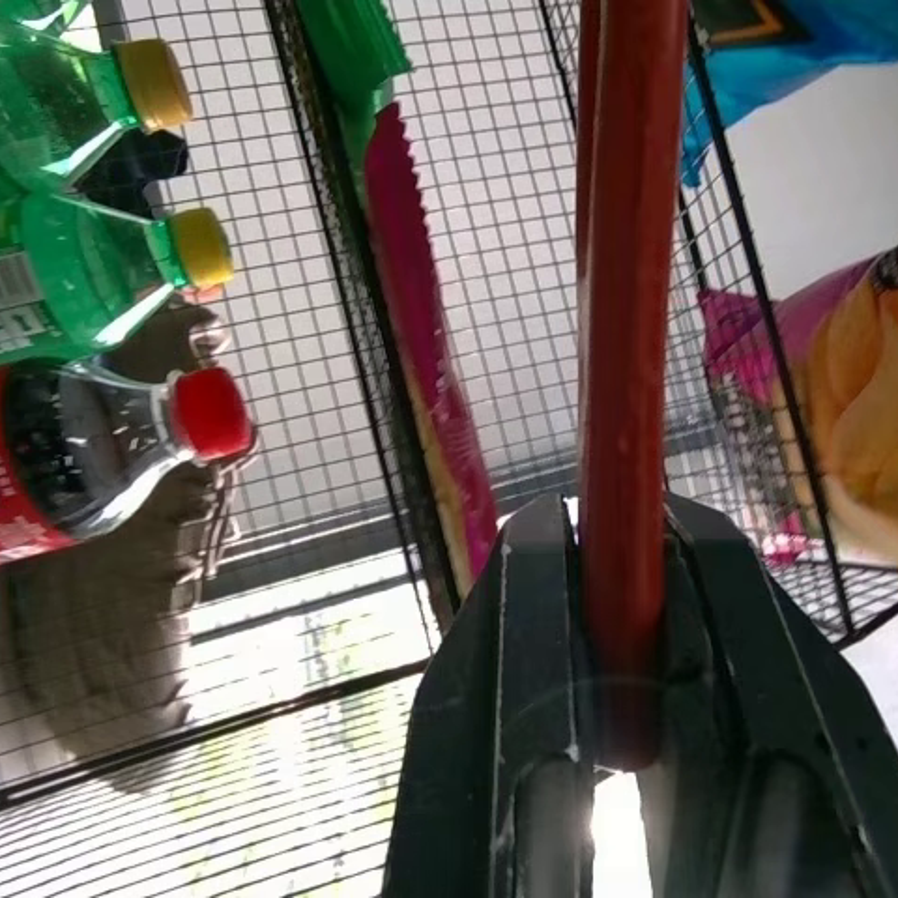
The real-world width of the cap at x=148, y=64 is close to 19 millimeters.
